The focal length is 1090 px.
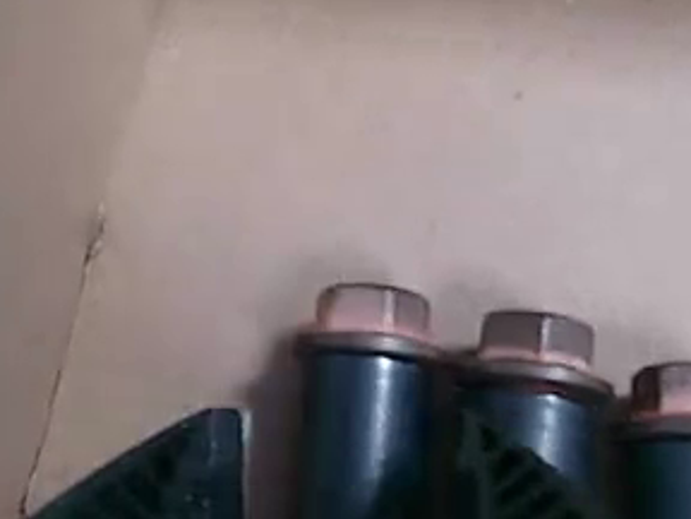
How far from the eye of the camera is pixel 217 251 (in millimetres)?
162

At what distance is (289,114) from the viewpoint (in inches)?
6.55

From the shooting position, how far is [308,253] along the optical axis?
15.9 centimetres

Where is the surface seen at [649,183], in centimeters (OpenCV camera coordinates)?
(4.3, -1.1, 15.7)

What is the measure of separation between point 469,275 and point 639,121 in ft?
0.110

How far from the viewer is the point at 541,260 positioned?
15.5cm

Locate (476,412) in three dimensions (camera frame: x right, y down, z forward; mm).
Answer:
(16, 19, 136)

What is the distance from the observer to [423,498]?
0.440 feet

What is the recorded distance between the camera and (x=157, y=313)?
160mm

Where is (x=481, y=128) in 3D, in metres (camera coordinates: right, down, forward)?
(0.020, -0.019, 0.162)

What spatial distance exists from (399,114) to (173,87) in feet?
0.118

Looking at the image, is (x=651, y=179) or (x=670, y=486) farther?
(x=651, y=179)

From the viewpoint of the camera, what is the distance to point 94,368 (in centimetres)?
15.9

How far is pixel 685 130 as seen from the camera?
0.159 metres

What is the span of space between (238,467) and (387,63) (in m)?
0.069

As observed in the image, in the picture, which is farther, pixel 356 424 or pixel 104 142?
pixel 104 142

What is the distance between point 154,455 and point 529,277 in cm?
6.2

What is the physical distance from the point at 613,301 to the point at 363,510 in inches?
1.90

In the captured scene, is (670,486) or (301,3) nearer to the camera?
(670,486)

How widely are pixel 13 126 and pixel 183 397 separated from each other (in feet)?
0.149

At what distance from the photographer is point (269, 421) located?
154 millimetres
